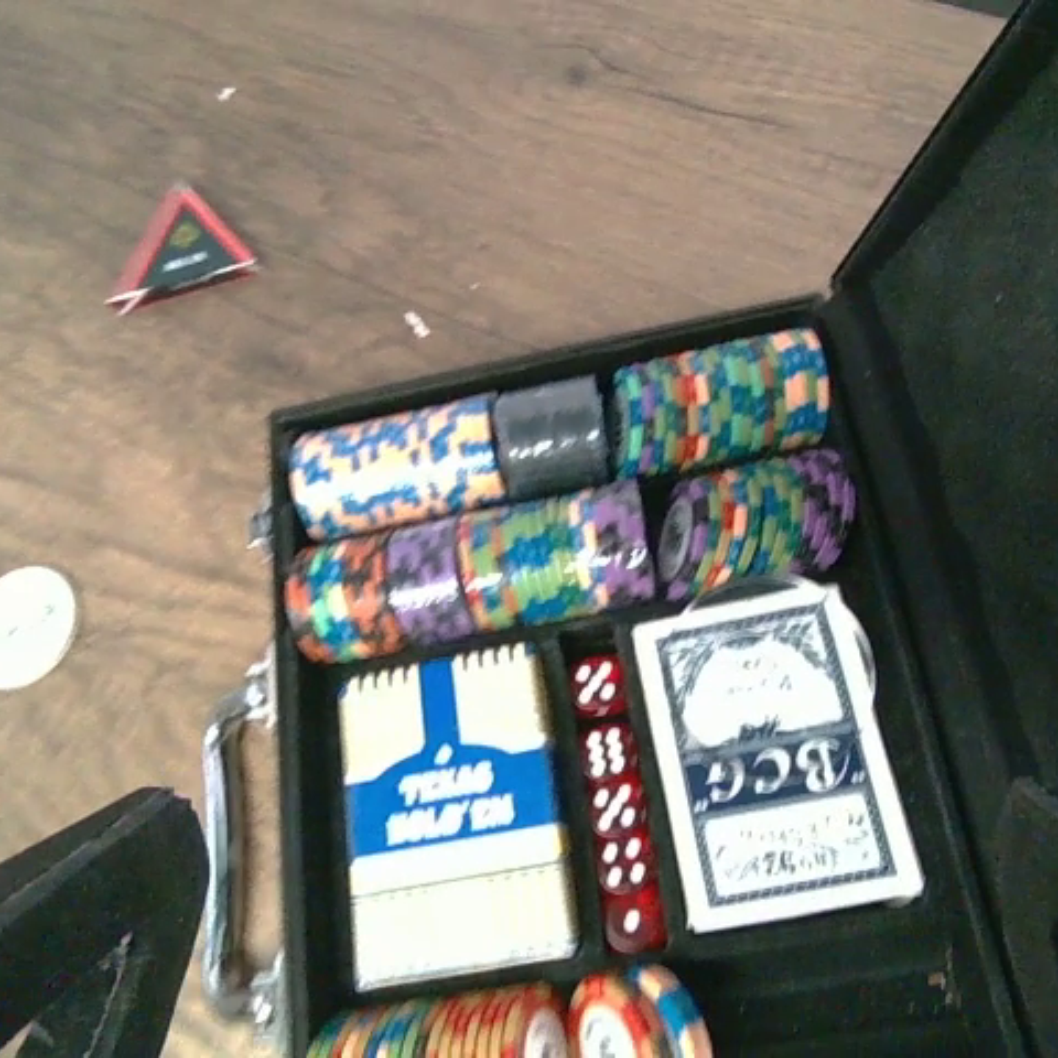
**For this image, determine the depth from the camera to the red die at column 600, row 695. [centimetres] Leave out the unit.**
27.2

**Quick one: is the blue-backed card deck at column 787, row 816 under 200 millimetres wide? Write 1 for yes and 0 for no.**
1

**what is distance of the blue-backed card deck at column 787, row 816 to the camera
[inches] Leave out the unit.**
9.6

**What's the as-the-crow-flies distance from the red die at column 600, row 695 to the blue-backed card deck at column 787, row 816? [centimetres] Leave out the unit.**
6.7

